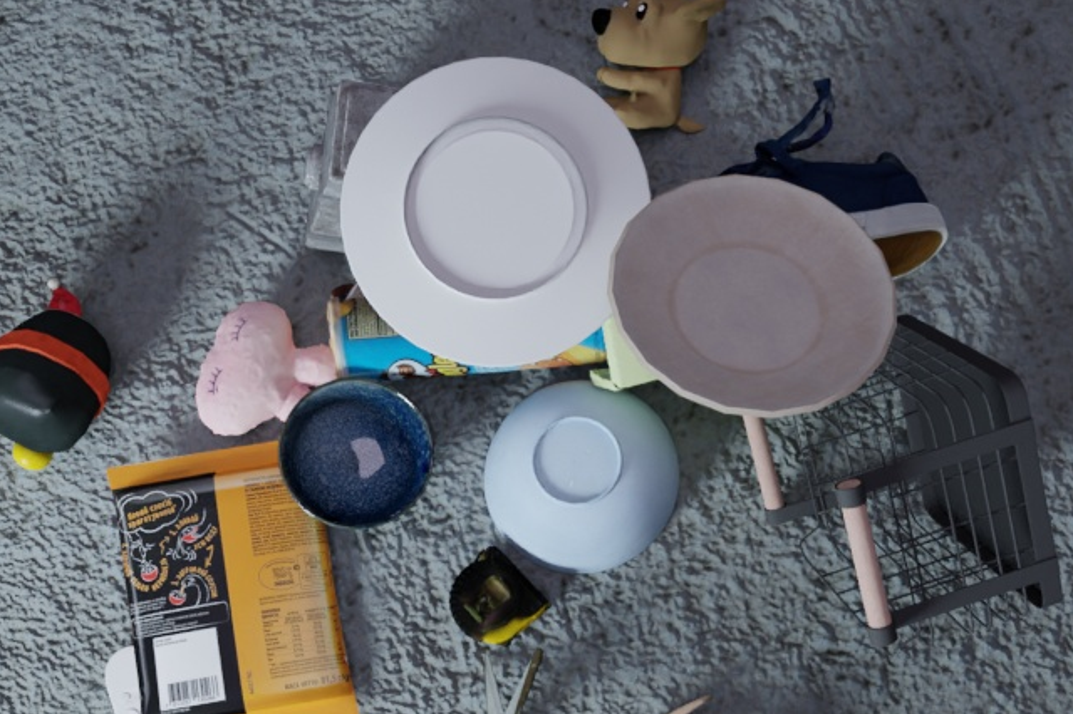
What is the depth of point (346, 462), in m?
1.125
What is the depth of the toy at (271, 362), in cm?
118.2
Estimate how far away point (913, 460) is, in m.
0.973
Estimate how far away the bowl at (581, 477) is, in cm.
114.2
